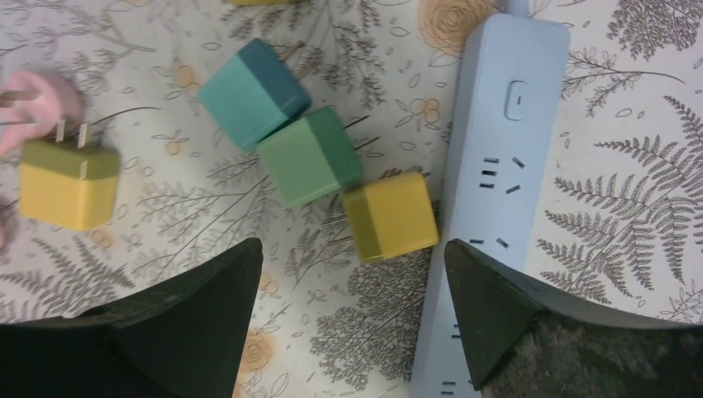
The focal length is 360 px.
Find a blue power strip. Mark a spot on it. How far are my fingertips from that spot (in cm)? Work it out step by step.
Where the fingertips would meet: pixel (352, 247), depth: about 14.9 cm
Blue power strip: pixel (513, 64), depth: about 16.9 cm
Ahead = object depth - fingertip depth = 16.9 - 14.9 = 2.0 cm
Right of the fingertips: about 7.6 cm
Down from the fingertips: about -8.4 cm
Total distance = sqrt(ahead^2 + right^2 + down^2) = sqrt(2.0^2 + 7.6^2 + (-8.4)^2) = 11.5 cm
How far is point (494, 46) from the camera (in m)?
0.167
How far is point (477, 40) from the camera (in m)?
0.173
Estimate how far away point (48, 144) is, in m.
0.194
